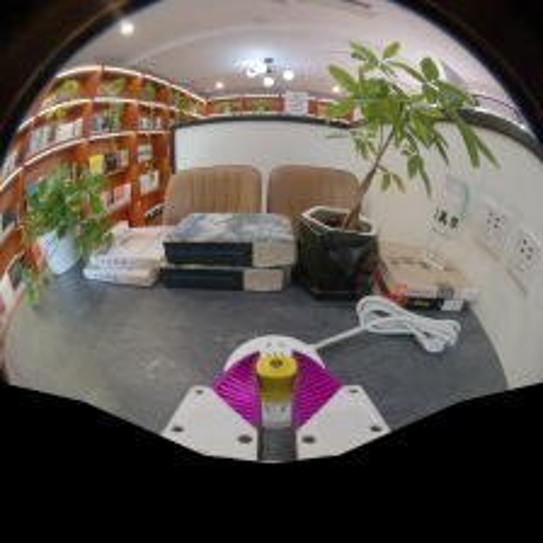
Measured from the camera, the surface at 391,214 is 27.3 inches away.
Depth-wise, the surface at 156,248 exceeds the surface at 372,117 by 6.0 inches.
Measured from the camera, the surface at 166,199 is 30.2 inches away.
Along the camera's viewing axis, the surface at 265,241 is 11.9 inches out.
Measured point to point, the surface at 391,214 and the surface at 117,190 are 97.6 inches apart.
The picture puts the surface at 180,296 at a depth of 12.5 inches.
In camera coordinates, the surface at 117,190 has a depth of 68.0 inches.
